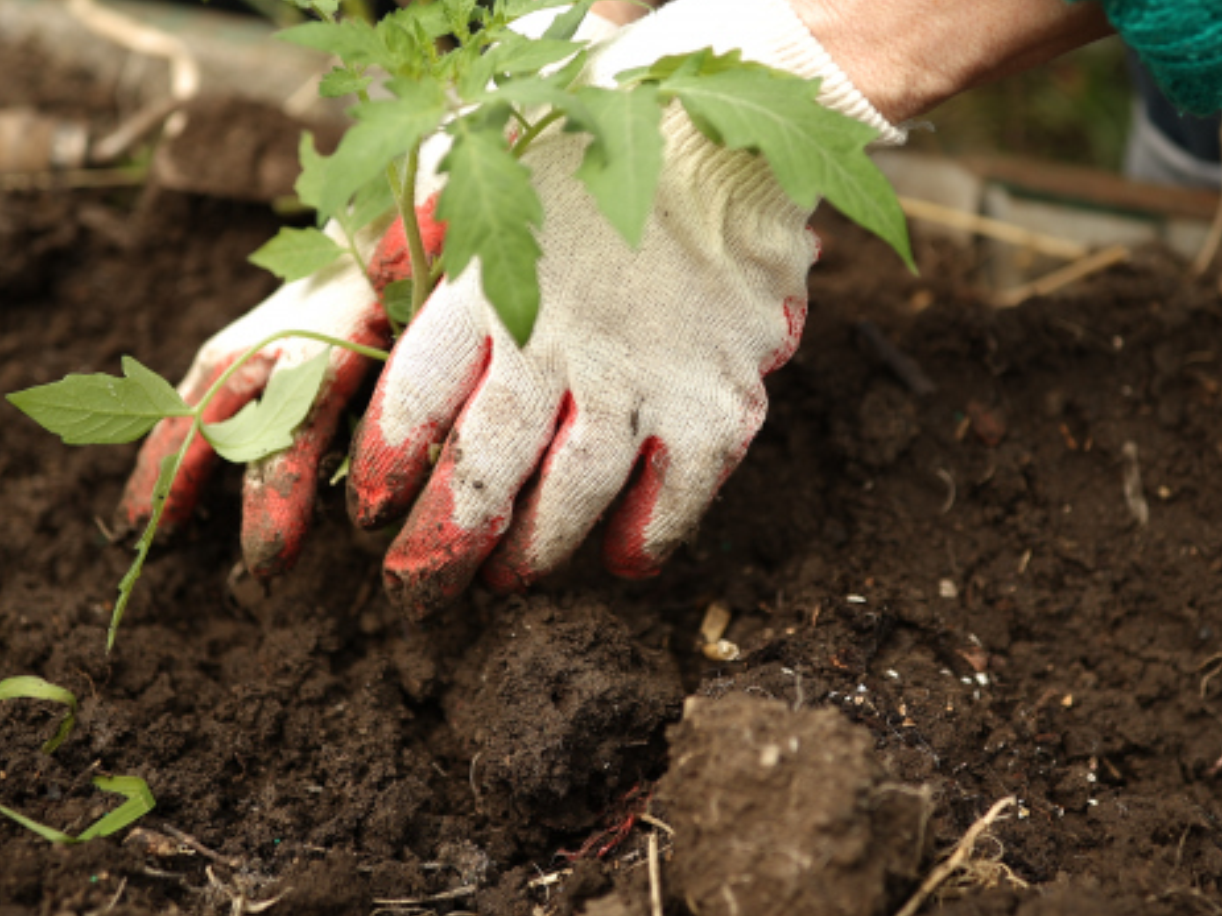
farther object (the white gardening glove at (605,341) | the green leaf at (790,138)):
white gardening glove
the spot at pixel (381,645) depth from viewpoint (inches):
22.5
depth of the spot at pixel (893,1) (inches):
20.9
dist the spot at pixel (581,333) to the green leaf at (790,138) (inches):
4.1
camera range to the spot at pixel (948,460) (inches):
23.7
